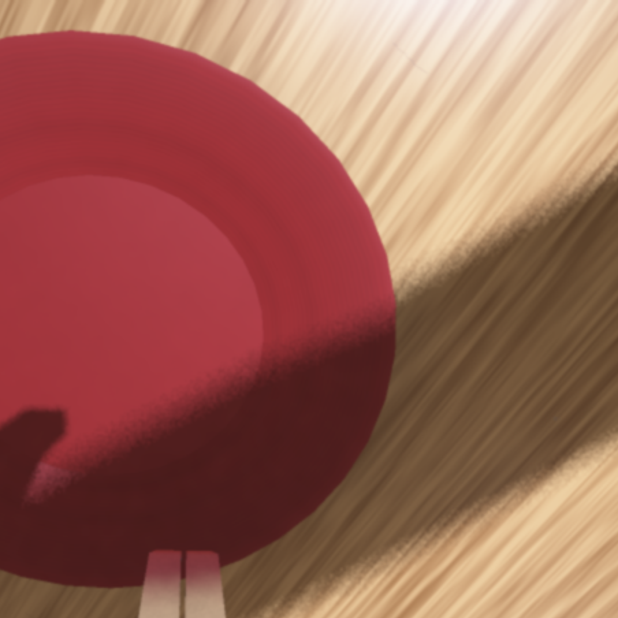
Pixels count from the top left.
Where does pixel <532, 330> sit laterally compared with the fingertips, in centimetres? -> 13.0 to the right
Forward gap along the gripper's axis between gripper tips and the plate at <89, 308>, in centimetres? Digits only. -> 13.1
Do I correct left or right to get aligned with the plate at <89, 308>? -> left
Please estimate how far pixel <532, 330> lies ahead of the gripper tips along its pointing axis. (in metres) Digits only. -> 0.134
